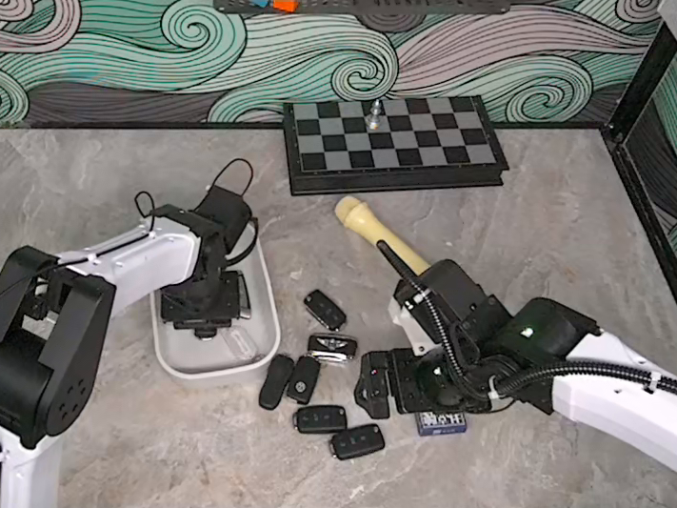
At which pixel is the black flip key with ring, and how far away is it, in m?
(316, 300), 0.999 m
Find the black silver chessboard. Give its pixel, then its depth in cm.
(375, 145), 115.7 cm
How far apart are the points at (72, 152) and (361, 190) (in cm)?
50.5
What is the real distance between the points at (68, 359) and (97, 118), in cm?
80.9
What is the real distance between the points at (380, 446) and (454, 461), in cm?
9.4
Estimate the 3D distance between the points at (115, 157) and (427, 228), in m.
0.538
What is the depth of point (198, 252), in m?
0.721
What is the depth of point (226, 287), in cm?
90.8
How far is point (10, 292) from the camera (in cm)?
54.7
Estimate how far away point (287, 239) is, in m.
1.085
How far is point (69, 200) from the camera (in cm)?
113.3
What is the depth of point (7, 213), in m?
1.117
